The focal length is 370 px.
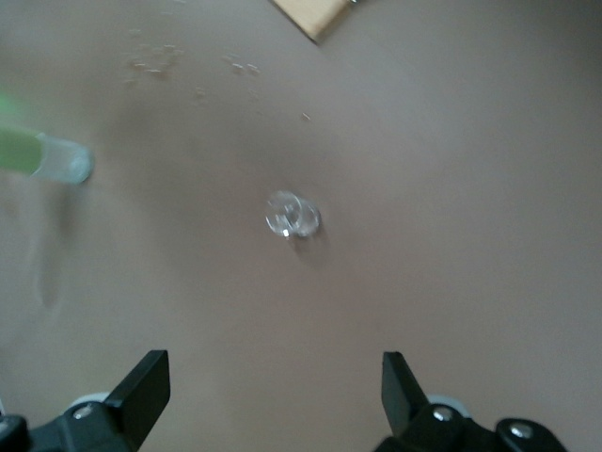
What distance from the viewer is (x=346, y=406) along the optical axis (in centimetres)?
43.7

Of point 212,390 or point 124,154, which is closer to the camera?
point 212,390

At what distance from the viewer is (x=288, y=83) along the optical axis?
0.502 metres

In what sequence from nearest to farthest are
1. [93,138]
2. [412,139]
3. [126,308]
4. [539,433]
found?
[539,433], [412,139], [126,308], [93,138]

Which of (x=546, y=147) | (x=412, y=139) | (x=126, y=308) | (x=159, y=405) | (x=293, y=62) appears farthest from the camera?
(x=126, y=308)

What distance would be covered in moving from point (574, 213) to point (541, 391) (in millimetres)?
178

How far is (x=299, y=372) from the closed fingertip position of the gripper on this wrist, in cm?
32.7

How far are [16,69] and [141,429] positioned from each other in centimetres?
96.9

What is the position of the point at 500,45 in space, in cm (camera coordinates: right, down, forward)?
(21.4, -19.8, 39.2)

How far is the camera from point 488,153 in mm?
390

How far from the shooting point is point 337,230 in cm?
45.7

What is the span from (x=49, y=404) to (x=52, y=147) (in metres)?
0.469

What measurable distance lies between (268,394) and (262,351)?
0.181 feet

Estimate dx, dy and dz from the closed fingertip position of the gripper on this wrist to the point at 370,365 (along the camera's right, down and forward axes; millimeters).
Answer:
(89, 103, 264)

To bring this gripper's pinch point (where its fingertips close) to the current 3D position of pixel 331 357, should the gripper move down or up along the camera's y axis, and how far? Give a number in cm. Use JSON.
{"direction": "down", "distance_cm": 10.0}

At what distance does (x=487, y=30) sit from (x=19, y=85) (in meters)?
0.908

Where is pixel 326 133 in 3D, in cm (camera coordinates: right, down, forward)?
(3.0, -12.2, 47.2)

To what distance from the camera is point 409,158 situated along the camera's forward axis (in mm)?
425

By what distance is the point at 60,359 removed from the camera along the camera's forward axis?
66.5 centimetres

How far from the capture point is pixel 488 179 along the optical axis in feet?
1.274

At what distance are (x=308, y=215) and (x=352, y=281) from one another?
0.329 feet

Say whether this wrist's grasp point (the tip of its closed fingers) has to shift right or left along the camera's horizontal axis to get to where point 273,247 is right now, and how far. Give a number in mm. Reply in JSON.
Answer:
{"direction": "left", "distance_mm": 30}

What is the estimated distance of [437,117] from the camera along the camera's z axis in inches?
16.33

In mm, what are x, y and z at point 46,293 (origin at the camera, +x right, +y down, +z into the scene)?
(-495, 126, 694)

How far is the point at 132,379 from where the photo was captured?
123mm

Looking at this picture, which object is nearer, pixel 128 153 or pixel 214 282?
pixel 214 282

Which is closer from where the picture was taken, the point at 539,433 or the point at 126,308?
the point at 539,433
